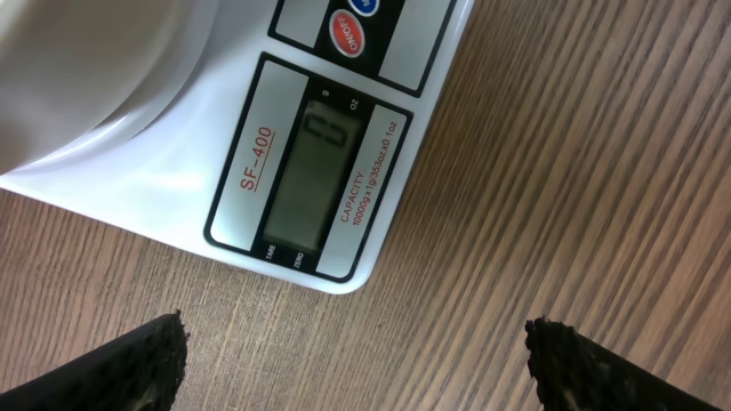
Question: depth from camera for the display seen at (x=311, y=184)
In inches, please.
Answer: 5.2

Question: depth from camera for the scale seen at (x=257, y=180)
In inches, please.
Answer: 5.1

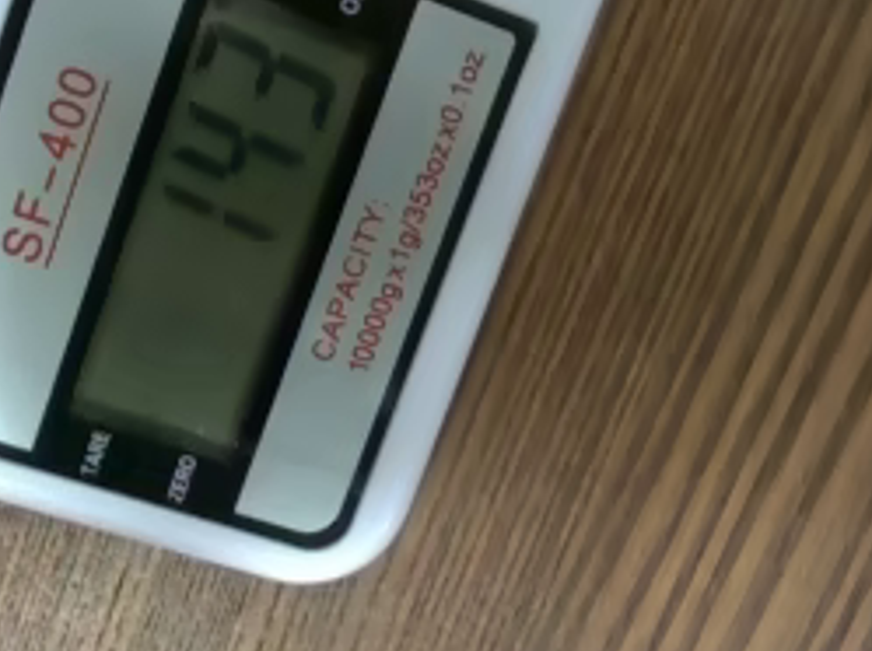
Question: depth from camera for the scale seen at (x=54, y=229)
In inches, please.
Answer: 5.0

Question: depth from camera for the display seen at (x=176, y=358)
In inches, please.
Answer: 5.2

